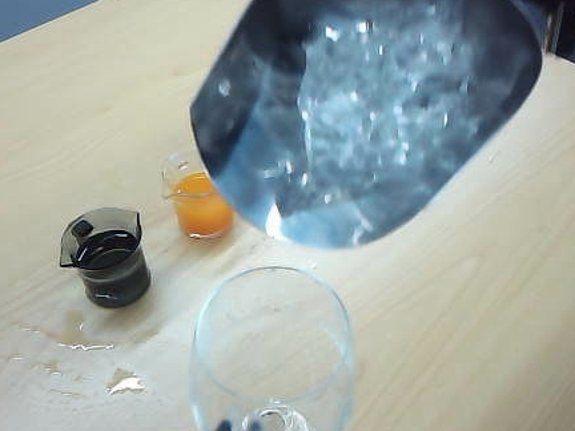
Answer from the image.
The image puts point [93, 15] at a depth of 77.0 cm.
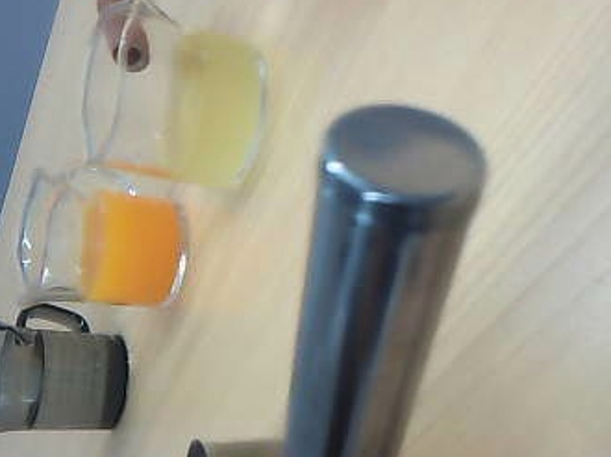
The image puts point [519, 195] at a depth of 19.1 cm.
